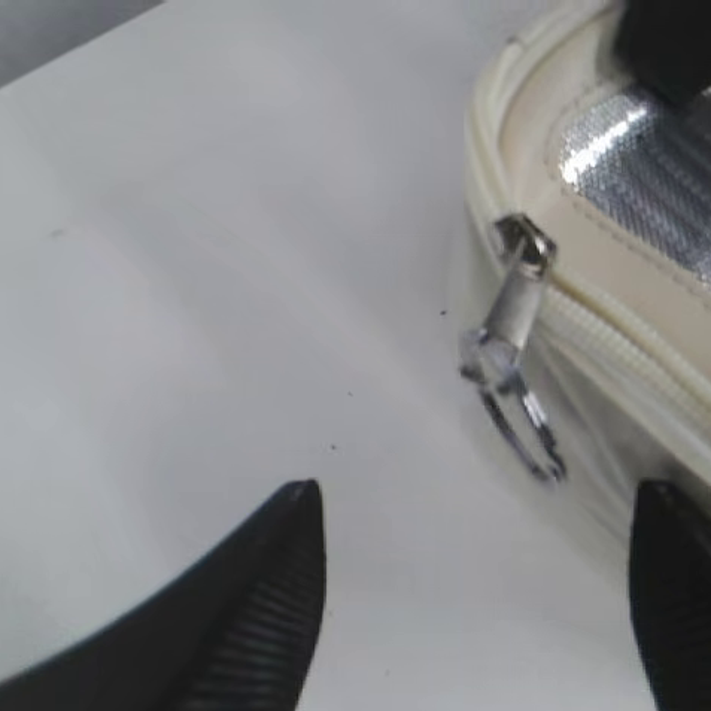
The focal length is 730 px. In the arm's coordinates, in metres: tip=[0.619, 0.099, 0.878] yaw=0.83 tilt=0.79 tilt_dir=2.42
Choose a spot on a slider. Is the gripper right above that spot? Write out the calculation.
Slider: pixel (523, 246)
Where the gripper would land: (477, 600)
Gap right in the image ≈ 0.007 m
Gap up in the image ≈ 0.041 m
Image right, in the arm's axes = (cos(yaw), sin(yaw)) = (cos(0.83), sin(0.83)) = (0.675, 0.738)
Image up, in the arm's axes = (-sin(yaw), cos(yaw)) = (-0.738, 0.675)
Move = gap right · image right + gap up · image up = 0.007 · (0.675, 0.738) + 0.041 · (-0.738, 0.675) = (-0.026, 0.033) m
Goal = tip + move = (0.619, 0.099) + (-0.026, 0.033) = (0.593, 0.132) m
Length of the move = √((-0.026)² + 0.033²) = 0.042 m
Lined up (within 0.02 m)? 0.042 ≥ 0.02, so no
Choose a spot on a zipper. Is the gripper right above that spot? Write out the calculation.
Zipper: pixel (684, 404)
Where the gripper would land: (477, 600)
Gap right in the image ≈ 0.028 m
Gap up in the image ≈ 0.016 m
Image right, in the arm's axes = (cos(yaw), sin(yaw)) = (cos(0.83), sin(0.83)) = (0.675, 0.738)
Image up, in the arm's axes = (-sin(yaw), cos(yaw)) = (-0.738, 0.675)
Move = gap right · image right + gap up · image up = 0.028 · (0.675, 0.738) + 0.016 · (-0.738, 0.675) = (0.007, 0.031) m
Goal = tip + move = (0.619, 0.099) + (0.007, 0.031) = (0.626, 0.130) m
Length of the move = √(0.007² + 0.031²) = 0.032 m
Lined up (within 0.02 m)? 0.032 ≥ 0.02, so no
